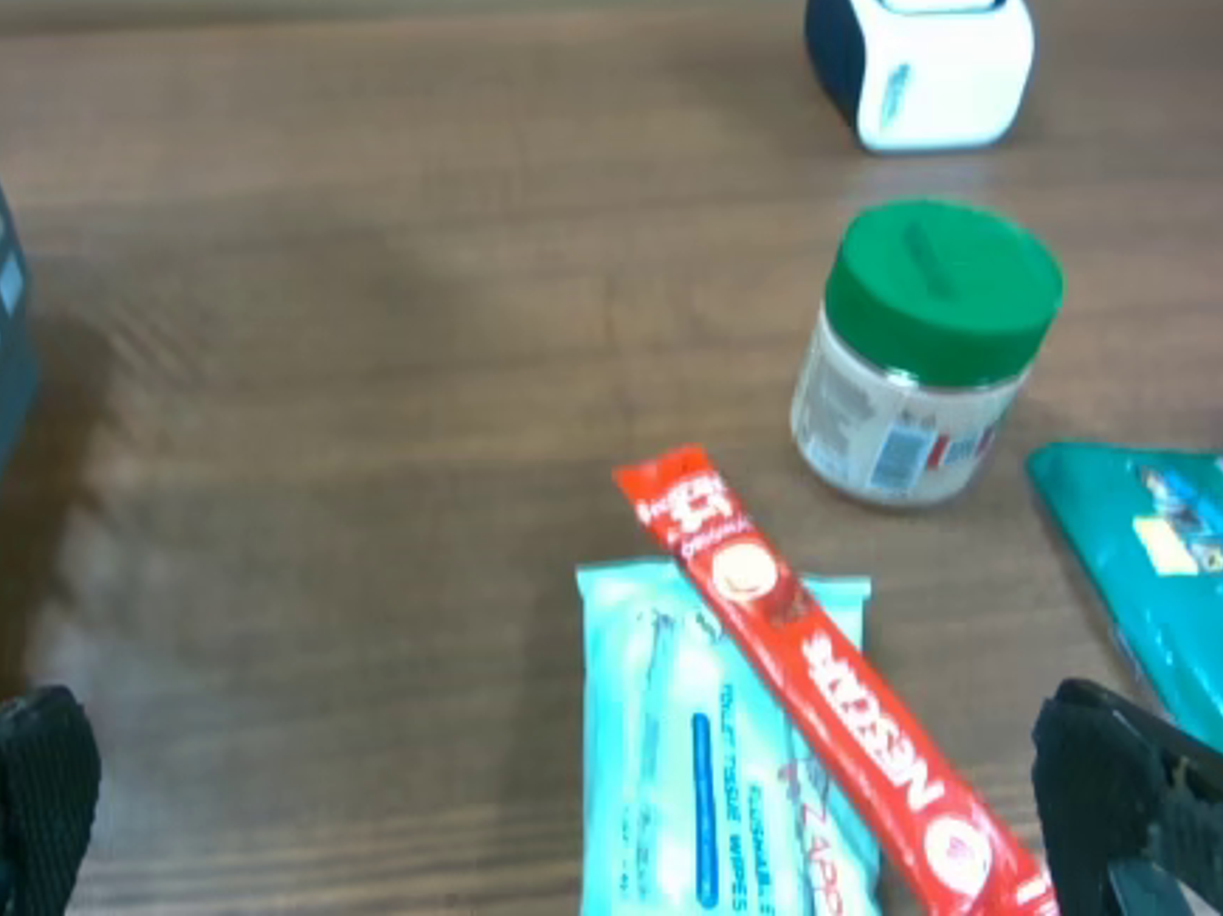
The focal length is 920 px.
Roughly how long would you say the green-lidded jar is?
=> approximately 10.0 cm
Measured side to side, is the green-lidded jar larger than 10 cm? Yes or no?
=> no
Guess how far the green-lidded jar is from the lens.
=> approximately 26.9 cm
Depth reading at the red Nescafe stick?
=> approximately 20.1 cm
